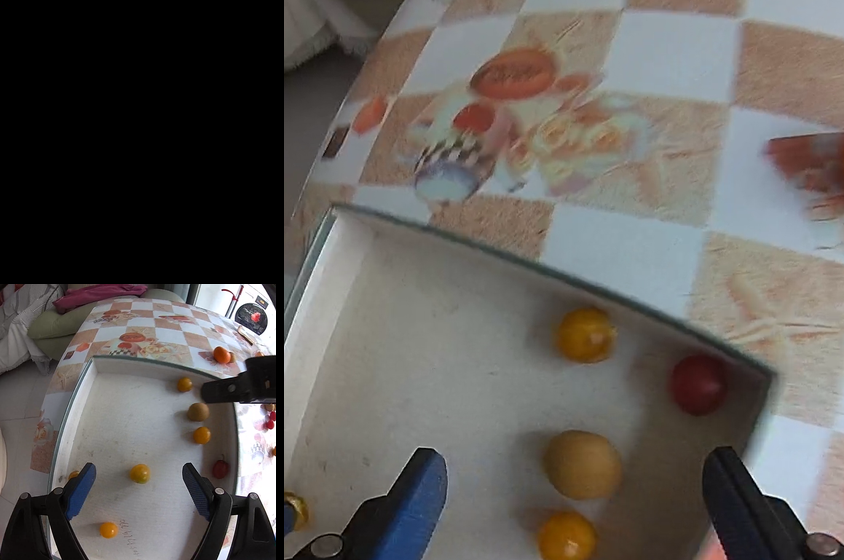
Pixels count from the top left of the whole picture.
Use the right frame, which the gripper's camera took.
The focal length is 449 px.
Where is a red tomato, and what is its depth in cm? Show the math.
Location: (699, 384)
Edges: (669, 378), (727, 391)
Size in the image = √((727 − 669)² + (391 − 378)²) = 59 px
Real size ≈ 2.0 cm
Depth = focal length × real size ÷ size in the image = 449 × 2.0 ÷ 59 = 15.2 cm
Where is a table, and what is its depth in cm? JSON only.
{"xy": [788, 56], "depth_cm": 16.5}
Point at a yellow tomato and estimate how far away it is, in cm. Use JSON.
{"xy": [566, 538], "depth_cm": 14.5}
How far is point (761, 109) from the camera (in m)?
0.167
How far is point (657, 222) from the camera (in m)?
0.174
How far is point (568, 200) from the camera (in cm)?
18.7
